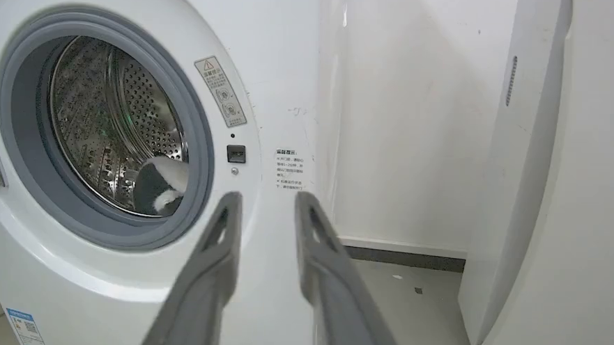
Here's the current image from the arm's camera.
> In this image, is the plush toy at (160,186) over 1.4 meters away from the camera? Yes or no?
No.
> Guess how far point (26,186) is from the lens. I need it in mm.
481 millimeters.
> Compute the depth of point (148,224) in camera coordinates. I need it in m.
0.542 meters.
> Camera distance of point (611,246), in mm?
517 millimeters.
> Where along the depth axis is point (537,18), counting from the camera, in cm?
51.2 centimeters.
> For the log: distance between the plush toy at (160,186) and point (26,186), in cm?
21.5 centimeters.
